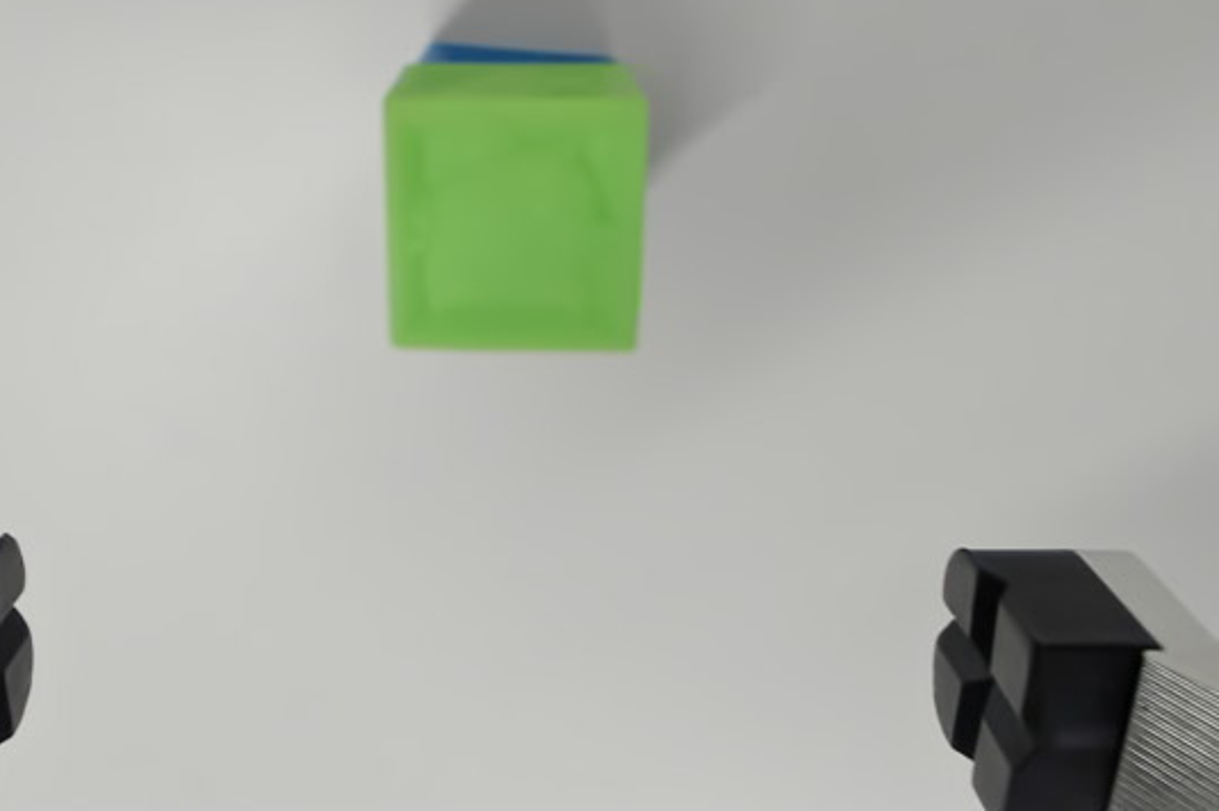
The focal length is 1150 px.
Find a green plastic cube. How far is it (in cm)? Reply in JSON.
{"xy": [518, 160], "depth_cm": 23.7}
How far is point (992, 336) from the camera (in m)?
0.36
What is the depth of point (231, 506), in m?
0.38
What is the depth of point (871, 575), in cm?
38.1
